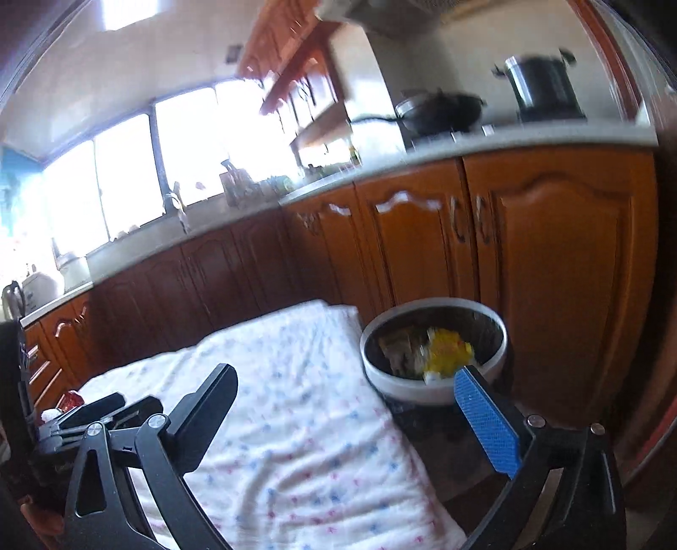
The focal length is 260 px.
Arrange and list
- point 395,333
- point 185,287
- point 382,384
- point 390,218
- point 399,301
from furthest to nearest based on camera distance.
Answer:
point 185,287, point 399,301, point 390,218, point 395,333, point 382,384

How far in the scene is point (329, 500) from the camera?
0.584 ft

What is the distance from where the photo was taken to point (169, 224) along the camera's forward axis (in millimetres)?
1741

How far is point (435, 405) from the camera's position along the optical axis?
25.3cm

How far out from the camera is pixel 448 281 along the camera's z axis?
0.707m

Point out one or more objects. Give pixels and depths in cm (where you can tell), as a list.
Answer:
- yellow trash (447, 349): 27.6 cm
- bright window (127, 177)
- bin (423, 394): 25.4 cm

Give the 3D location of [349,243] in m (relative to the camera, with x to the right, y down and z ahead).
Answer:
(0.024, -0.200, 1.100)

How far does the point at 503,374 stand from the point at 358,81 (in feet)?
4.436

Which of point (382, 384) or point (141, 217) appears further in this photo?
point (141, 217)

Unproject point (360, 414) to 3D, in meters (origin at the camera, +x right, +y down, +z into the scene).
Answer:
(0.019, 0.140, 0.273)

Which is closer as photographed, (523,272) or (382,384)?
(382,384)

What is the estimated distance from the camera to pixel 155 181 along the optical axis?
5.650 ft

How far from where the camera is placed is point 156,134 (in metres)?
1.603

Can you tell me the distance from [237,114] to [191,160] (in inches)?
25.25

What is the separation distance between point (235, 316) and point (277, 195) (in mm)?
1020

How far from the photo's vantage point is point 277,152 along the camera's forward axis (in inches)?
83.43

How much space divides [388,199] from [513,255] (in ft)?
1.399

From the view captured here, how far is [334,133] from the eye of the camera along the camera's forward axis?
1.754 m
